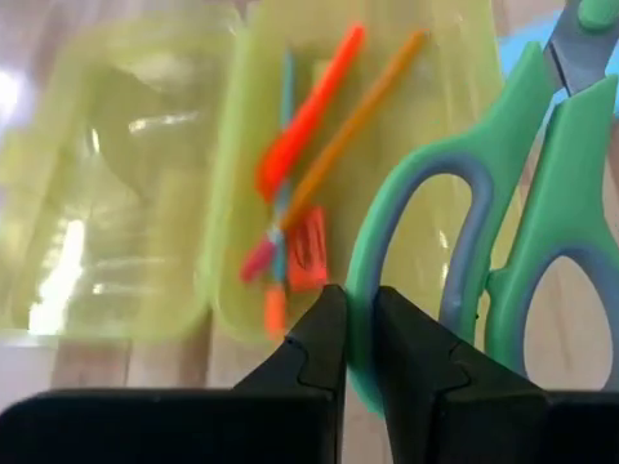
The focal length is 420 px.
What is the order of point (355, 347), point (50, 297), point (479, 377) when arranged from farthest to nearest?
point (50, 297), point (355, 347), point (479, 377)

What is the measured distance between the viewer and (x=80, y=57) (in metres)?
0.32

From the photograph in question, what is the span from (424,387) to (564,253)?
67mm

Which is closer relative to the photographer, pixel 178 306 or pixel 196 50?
pixel 178 306

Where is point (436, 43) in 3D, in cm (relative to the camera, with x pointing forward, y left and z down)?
(26.7, -8.2, -12.2)

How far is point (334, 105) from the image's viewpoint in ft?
0.86

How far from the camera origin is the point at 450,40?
26.5 cm

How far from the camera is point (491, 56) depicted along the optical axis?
25.7 cm

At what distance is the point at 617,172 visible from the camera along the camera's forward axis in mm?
218

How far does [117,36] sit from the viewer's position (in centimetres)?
31.9

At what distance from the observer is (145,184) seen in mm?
265

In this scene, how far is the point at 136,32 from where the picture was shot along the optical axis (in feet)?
1.04

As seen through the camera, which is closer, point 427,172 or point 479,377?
point 479,377

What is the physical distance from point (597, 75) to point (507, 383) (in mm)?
96

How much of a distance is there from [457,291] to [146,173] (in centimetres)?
22.1

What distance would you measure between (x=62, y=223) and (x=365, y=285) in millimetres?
233

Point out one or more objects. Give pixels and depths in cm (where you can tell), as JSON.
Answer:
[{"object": "green-handled scissors", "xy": [520, 245]}, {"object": "thin pencil", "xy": [359, 123], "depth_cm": 24.6}]

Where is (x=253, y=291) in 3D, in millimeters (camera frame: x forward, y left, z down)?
(226, 30, 32)
